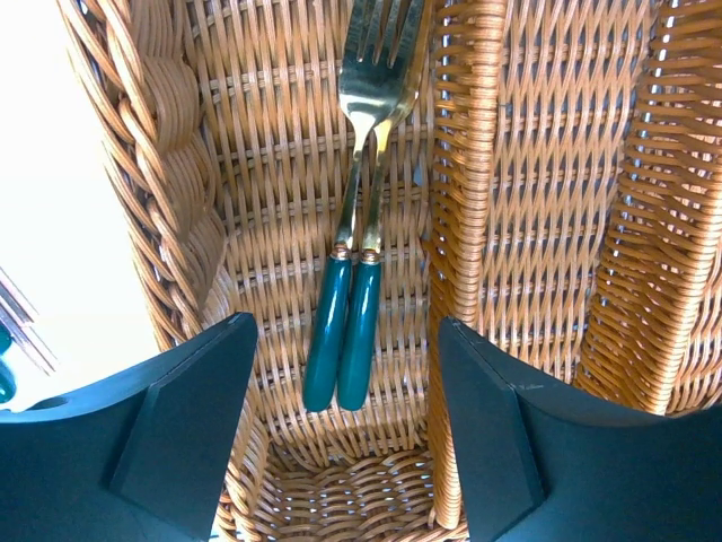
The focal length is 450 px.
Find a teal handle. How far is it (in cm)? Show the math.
Pixel: (354, 373)
Opposite edges: (345, 333), (374, 338)
Apparent size = sqrt((374 - 345)^2 + (338 - 333)^2) = 29 px
Physical size ≈ 1.3 cm
Distance from the camera = focal length * physical size / apparent size = 450 * 1.3 / 29 = 20.2 cm
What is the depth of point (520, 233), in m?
0.200
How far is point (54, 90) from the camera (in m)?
0.157
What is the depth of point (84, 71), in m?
0.103
